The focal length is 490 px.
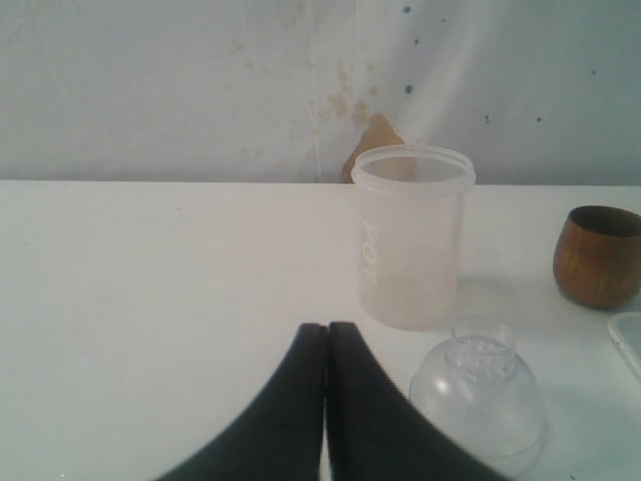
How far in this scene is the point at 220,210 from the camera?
638 mm

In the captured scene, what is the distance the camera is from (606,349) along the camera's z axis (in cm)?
39.1

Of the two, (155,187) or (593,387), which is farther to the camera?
(155,187)

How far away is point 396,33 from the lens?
2.077 feet

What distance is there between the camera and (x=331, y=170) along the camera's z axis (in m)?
0.731

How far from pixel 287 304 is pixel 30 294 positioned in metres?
0.248

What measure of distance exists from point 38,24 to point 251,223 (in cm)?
39.1

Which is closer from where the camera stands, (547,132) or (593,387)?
(593,387)

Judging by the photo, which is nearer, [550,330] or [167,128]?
[550,330]

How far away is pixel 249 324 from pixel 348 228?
202 millimetres

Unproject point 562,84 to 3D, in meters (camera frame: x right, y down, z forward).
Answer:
(0.318, -0.174, 0.650)

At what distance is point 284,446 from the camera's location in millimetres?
67

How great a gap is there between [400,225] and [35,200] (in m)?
0.541

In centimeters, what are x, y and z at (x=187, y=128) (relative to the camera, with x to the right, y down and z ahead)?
(-18.9, -12.9, 71.2)

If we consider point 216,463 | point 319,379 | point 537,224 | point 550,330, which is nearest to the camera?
point 216,463

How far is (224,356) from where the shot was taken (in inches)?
15.53

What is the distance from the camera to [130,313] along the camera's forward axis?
0.447 metres

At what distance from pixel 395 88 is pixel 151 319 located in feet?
1.410

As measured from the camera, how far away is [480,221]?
0.596 m

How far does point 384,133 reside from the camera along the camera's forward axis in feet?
2.288

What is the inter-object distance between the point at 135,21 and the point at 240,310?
426mm

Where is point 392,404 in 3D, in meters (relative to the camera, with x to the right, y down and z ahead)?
(0.012, 0.030, 0.080)

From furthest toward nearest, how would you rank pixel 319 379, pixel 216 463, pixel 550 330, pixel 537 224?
1. pixel 537 224
2. pixel 550 330
3. pixel 319 379
4. pixel 216 463
